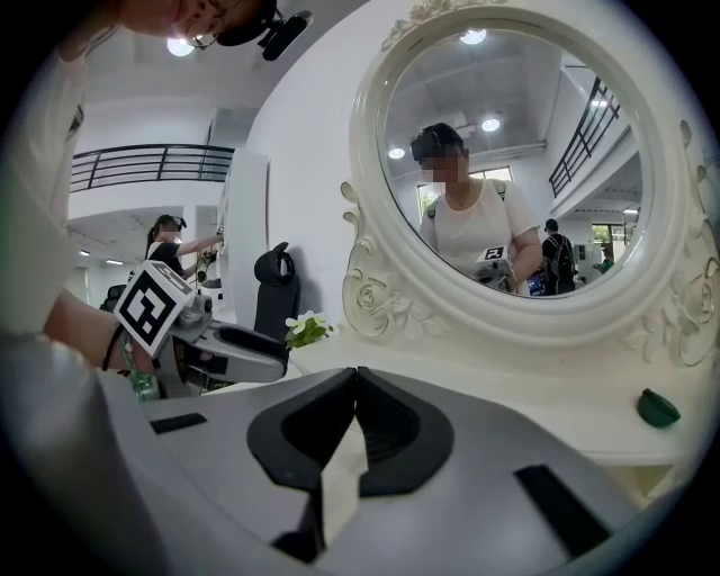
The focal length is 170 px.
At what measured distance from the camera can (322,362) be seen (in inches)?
10.23

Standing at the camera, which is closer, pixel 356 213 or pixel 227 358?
pixel 227 358

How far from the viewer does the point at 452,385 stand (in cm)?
17.7

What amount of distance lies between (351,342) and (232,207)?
1132 millimetres

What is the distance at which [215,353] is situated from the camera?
130mm

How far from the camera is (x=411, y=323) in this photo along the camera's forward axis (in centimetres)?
26.1

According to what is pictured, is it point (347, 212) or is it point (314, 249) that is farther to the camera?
point (314, 249)

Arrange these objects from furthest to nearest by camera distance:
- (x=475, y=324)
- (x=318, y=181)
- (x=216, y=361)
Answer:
(x=318, y=181)
(x=475, y=324)
(x=216, y=361)

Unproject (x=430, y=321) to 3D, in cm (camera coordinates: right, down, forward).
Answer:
(10.3, 5.3, 23.9)

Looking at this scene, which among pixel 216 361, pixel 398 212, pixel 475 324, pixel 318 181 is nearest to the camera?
pixel 216 361

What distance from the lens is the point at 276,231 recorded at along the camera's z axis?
0.890 metres

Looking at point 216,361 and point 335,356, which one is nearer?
point 216,361

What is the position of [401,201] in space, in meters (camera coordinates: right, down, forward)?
(0.066, -0.138, 0.259)

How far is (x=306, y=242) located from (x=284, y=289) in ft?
0.691

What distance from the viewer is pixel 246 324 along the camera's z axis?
2.951 feet

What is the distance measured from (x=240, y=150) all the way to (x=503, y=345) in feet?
5.309

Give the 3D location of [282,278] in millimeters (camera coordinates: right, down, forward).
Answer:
(-298, -27, 615)

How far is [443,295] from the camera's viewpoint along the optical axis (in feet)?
0.682

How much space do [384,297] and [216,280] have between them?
2.266m

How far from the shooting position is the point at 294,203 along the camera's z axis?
736mm

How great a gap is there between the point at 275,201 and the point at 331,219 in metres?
0.615

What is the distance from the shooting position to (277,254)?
24.16 inches

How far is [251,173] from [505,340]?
4.799ft
